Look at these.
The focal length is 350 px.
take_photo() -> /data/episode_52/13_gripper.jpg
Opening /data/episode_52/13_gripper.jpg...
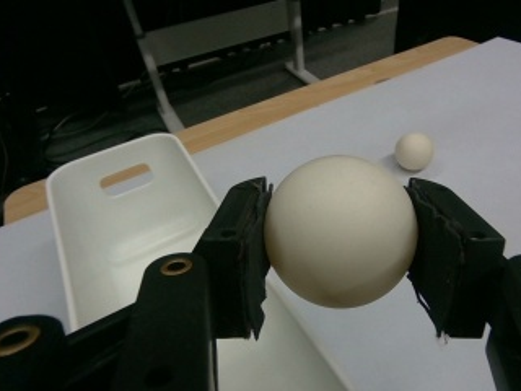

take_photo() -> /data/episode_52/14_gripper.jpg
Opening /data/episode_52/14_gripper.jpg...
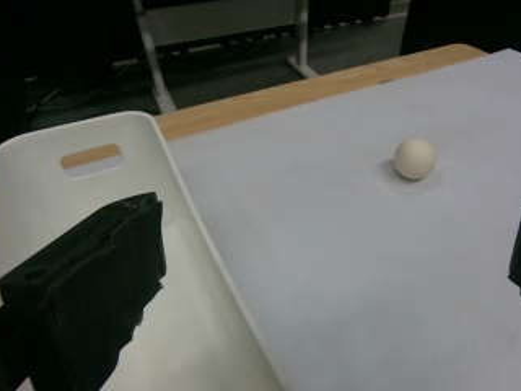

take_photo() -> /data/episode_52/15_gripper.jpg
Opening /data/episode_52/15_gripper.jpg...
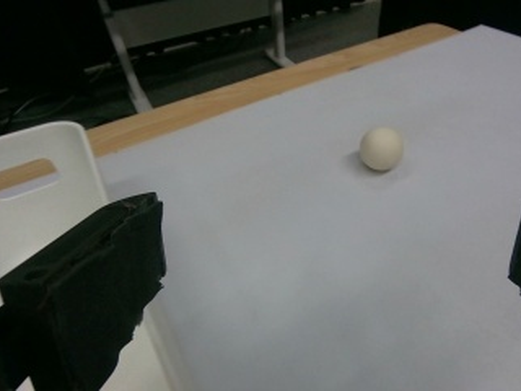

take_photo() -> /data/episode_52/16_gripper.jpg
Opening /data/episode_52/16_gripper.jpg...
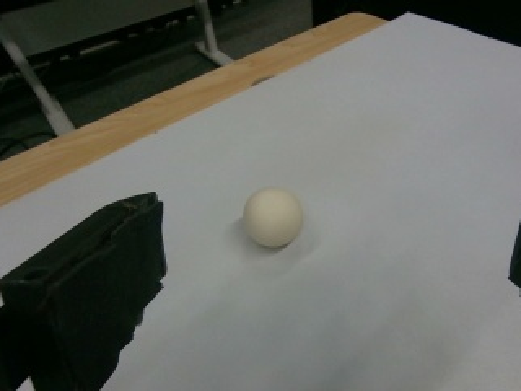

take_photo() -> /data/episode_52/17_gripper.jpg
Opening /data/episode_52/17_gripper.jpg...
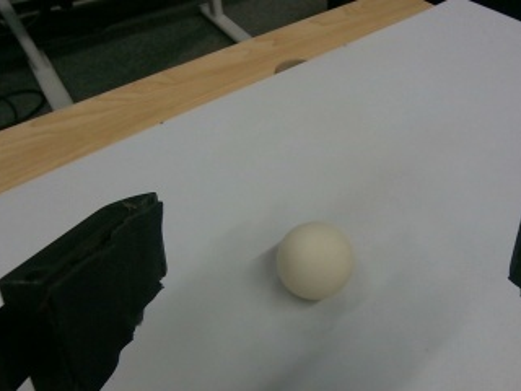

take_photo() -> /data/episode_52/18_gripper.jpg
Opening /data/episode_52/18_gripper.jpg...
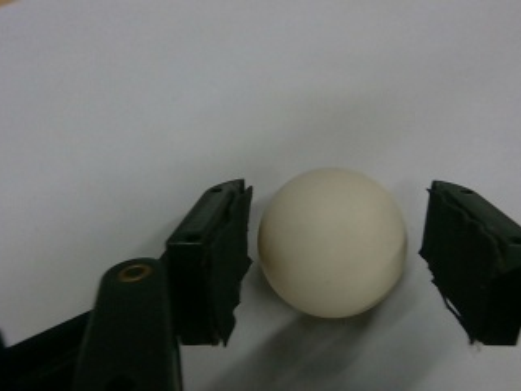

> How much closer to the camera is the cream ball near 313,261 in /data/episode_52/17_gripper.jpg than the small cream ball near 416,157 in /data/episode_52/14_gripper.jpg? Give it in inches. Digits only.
6
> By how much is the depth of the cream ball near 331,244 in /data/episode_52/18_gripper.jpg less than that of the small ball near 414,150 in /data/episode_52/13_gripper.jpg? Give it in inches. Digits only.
11
